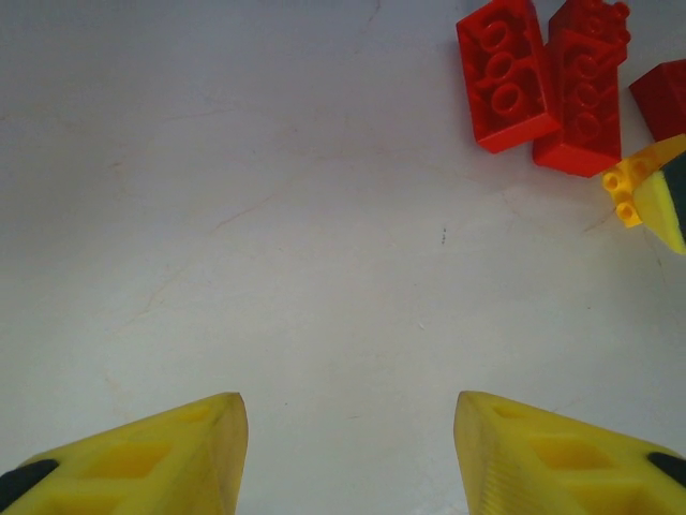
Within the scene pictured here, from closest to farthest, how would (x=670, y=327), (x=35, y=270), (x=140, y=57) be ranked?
(x=35, y=270)
(x=140, y=57)
(x=670, y=327)

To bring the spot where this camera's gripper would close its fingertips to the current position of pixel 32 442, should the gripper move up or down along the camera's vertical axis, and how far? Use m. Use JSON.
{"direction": "down", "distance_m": 0.024}

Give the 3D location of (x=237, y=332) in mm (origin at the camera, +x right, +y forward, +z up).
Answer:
(-39, 155, -28)

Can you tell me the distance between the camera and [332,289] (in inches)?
6.56

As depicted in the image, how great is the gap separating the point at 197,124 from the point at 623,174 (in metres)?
0.192

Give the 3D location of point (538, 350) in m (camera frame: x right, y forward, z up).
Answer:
(0.084, 0.181, -0.040)

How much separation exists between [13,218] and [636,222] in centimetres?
26.0

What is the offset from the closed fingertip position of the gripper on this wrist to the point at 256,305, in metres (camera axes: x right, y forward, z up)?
(-0.034, 0.065, 0.017)

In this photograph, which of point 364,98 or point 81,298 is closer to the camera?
point 81,298

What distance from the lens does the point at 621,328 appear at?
0.193 m

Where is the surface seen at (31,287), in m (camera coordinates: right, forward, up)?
(-0.107, 0.143, -0.010)

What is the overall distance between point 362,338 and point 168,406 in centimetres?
7.3

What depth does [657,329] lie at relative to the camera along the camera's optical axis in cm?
19.8

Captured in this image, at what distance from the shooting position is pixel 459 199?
7.47 inches

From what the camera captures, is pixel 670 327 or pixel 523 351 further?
pixel 670 327

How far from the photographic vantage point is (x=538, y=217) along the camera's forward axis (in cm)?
19.7

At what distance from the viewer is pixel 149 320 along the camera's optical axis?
0.488 feet

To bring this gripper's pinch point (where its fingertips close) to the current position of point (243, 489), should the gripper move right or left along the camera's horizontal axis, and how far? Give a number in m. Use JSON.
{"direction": "left", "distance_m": 0.036}

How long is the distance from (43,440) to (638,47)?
339mm

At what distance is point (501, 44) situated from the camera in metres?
0.185

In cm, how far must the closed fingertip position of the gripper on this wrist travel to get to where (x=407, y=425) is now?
7.7

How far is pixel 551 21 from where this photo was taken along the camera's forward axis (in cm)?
22.7

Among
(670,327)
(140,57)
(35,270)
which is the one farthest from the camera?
(670,327)

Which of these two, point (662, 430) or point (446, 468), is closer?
point (446, 468)

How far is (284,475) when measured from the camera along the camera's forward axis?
0.147 metres

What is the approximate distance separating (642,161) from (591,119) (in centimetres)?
3.0

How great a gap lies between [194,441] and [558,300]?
17.1 centimetres
